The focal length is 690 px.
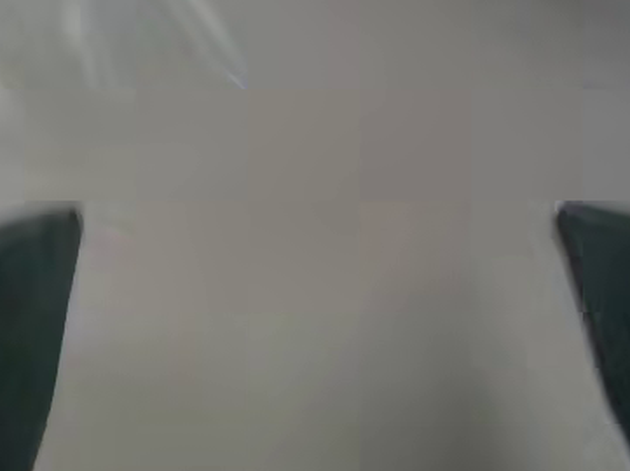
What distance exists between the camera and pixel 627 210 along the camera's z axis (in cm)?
10.0

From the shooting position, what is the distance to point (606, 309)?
9.0 centimetres

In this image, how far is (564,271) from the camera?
0.088 metres

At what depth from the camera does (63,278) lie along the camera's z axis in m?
0.087

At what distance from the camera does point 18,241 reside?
7.5cm

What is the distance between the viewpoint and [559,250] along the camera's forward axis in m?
0.089
